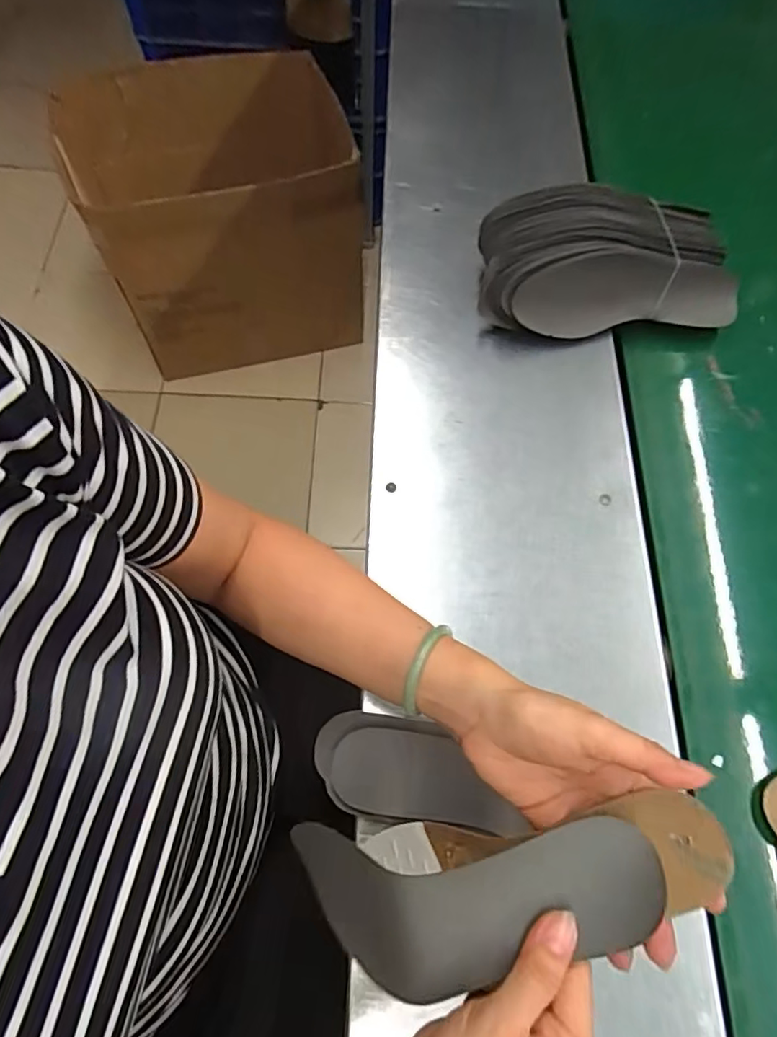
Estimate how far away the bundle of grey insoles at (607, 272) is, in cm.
58.0
